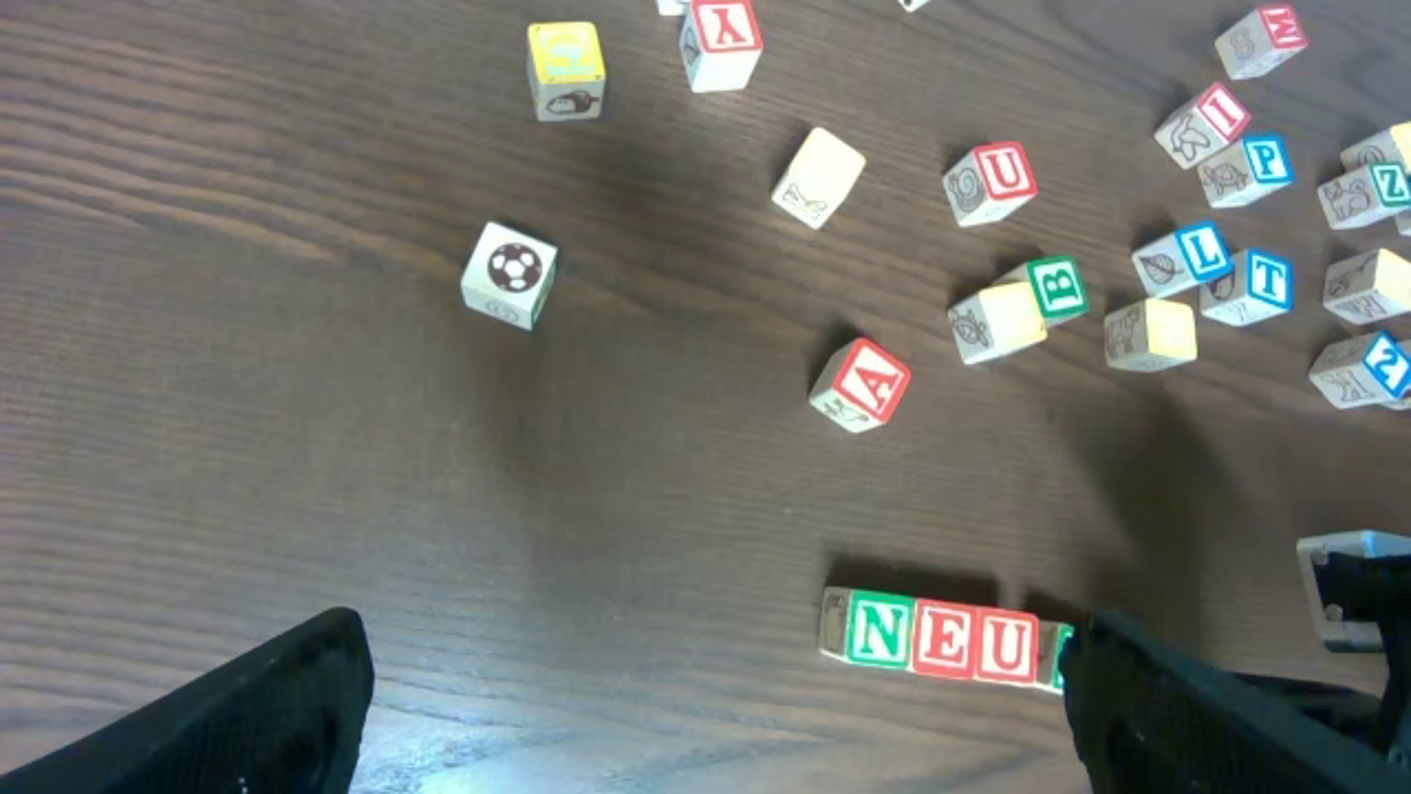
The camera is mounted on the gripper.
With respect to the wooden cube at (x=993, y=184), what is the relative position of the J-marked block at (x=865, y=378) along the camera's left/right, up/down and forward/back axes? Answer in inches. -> left 3, down 4, back 2
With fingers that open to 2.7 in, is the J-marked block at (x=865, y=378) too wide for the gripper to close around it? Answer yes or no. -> No.
